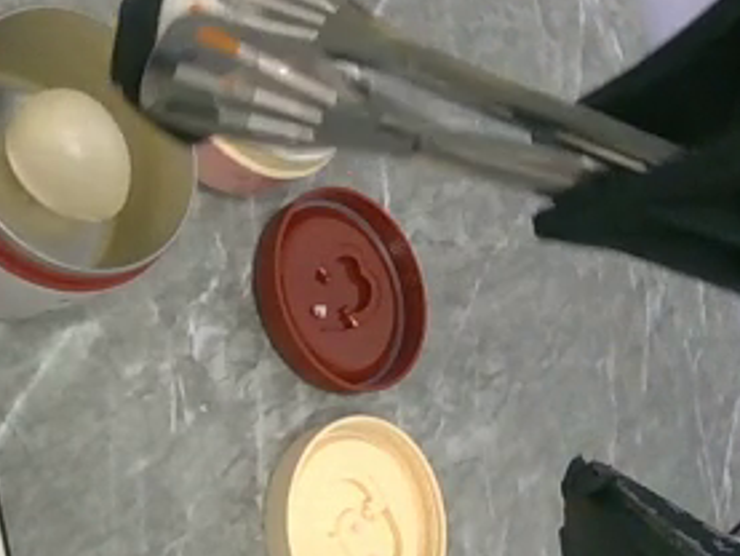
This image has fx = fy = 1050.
Q: how wide is the white egg-like ball near [65, 145], more than 11 centimetres?
A: nope
Q: what depth is the dark red lid near [337, 279] at
Use cm. Tell me briefly.
A: Maybe 59.0 centimetres.
